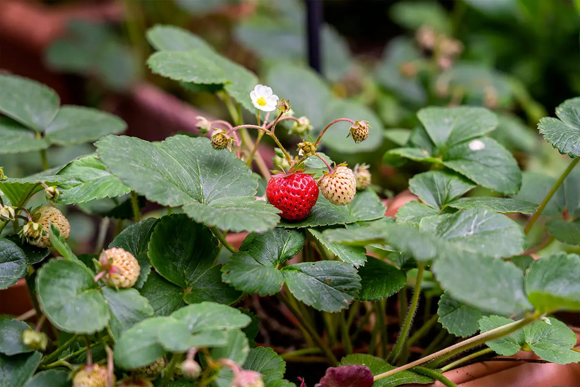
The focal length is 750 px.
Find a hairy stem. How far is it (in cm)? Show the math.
Position in the image: (464, 345)
Opposite edges: (375, 379), (540, 316)
Span in the image = √((540 - 375)² + (379 - 316)²) = 177 px
True span ≈ 7.2 cm
Depth = focal length × true span / span in the image = 750 × 7.2 / 177 = 30.5 cm
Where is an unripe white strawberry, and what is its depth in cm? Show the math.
Position in the image: (45, 223)
Opposite edges: (44, 246), (52, 207)
Span in the image = √((52 - 44)² + (246 - 207)²) = 40 px
True span ≈ 1.7 cm
Depth = focal length × true span / span in the image = 750 × 1.7 / 40 = 31.9 cm
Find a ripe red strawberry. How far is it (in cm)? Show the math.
Position in the image: (292, 195)
Opposite edges: (266, 187), (315, 201)
Span in the image = √((315 - 266)² + (201 - 187)²) = 51 px
True span ≈ 2.2 cm
Depth = focal length × true span / span in the image = 750 × 2.2 / 51 = 32.4 cm
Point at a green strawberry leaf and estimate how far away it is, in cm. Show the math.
Position in the image: (190, 180)
Opposite edges: (98, 142), (277, 217)
Span in the image = √((277 - 98)² + (217 - 142)²) = 194 px
True span ≈ 8.0 cm
Depth = focal length × true span / span in the image = 750 × 8.0 / 194 = 30.9 cm
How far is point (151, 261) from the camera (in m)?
0.302
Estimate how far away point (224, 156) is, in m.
0.334
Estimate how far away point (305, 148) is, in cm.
31.5
